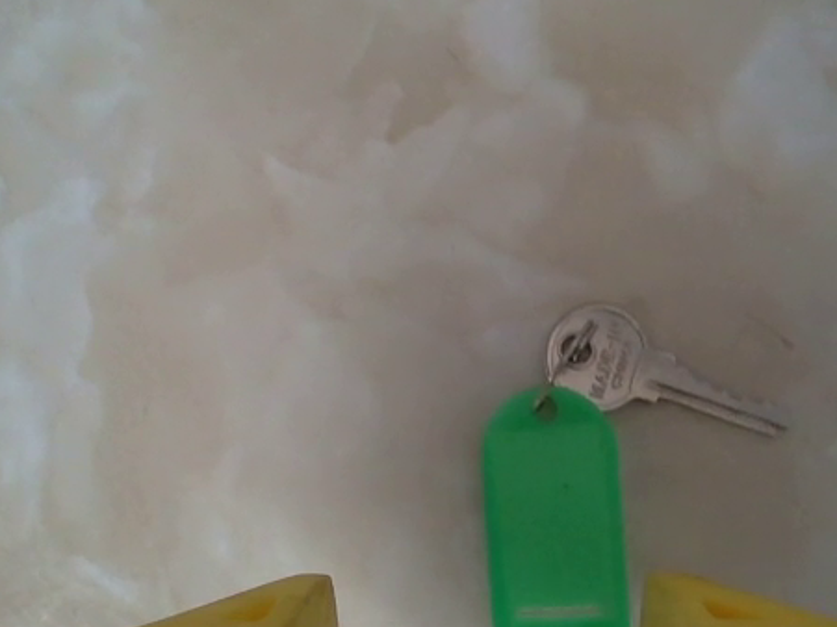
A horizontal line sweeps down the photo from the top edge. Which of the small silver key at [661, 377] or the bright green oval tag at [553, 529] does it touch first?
the small silver key
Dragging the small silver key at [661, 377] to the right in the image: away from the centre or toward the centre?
away from the centre
